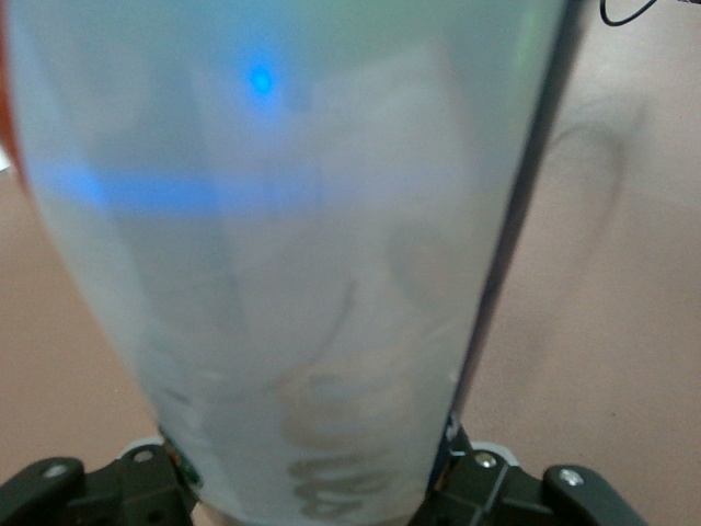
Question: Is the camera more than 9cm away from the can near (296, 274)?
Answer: Yes

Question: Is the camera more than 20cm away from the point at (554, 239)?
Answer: Yes

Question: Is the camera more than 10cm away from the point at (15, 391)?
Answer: Yes

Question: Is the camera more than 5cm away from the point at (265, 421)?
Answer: Yes

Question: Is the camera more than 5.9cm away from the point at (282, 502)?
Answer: Yes

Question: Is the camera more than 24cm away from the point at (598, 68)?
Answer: Yes

